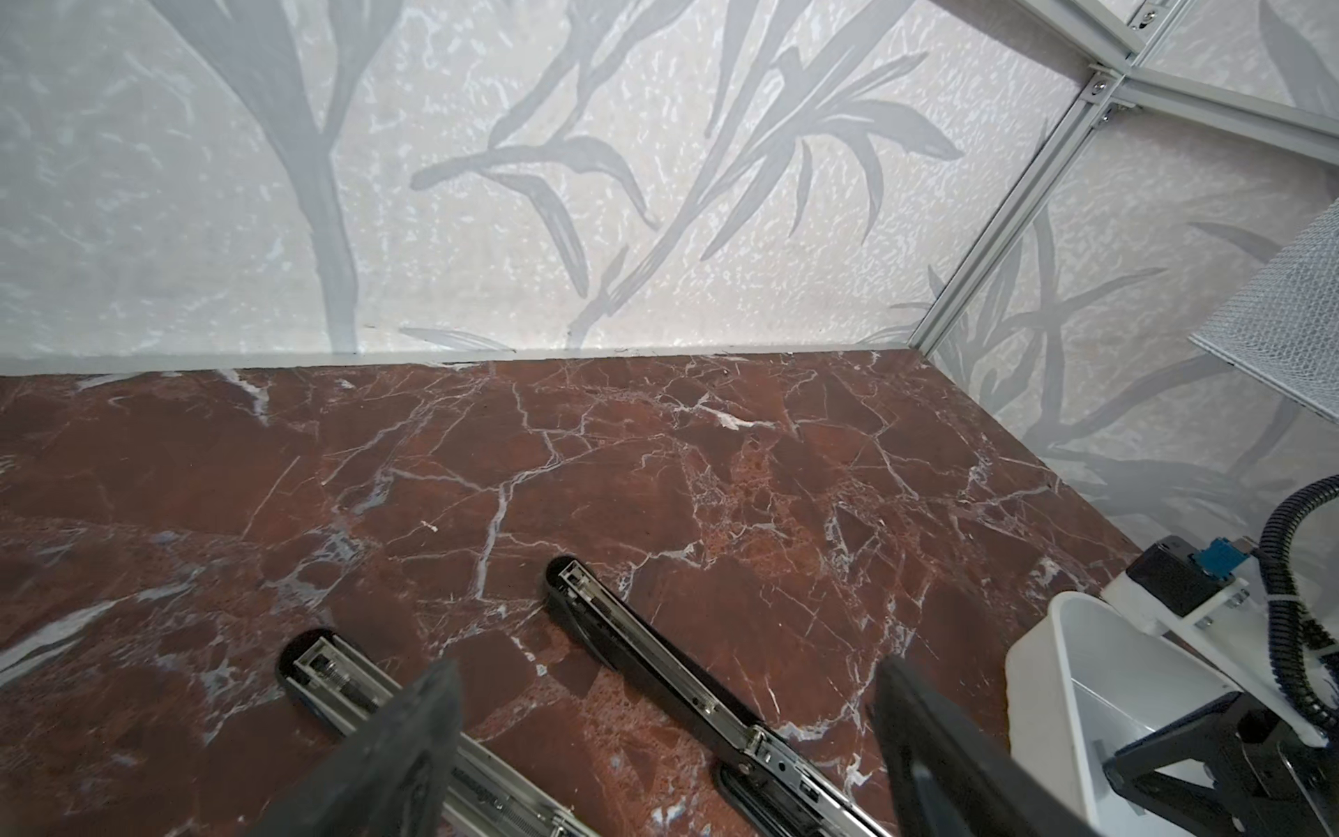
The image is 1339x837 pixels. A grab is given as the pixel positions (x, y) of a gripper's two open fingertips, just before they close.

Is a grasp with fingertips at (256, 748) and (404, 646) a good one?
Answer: Yes

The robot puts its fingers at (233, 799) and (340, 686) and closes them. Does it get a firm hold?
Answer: No

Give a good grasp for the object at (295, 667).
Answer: [[287, 742], [378, 646]]

